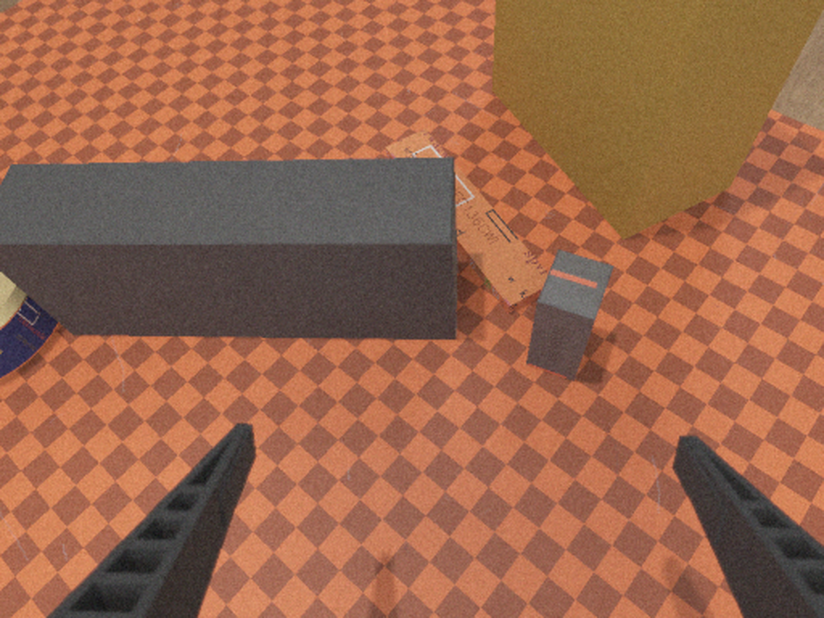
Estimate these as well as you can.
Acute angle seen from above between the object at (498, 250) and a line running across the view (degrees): 60°
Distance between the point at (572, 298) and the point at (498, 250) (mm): 80 mm
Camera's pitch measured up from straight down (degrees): 31°
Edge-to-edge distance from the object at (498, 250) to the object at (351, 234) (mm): 5 mm
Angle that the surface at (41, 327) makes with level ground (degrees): 90°
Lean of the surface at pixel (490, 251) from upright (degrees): 90°
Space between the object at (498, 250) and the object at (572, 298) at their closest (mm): 11 mm
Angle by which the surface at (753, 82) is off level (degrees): 90°
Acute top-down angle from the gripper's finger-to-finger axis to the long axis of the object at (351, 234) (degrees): 1°
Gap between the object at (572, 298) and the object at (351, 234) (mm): 34 mm
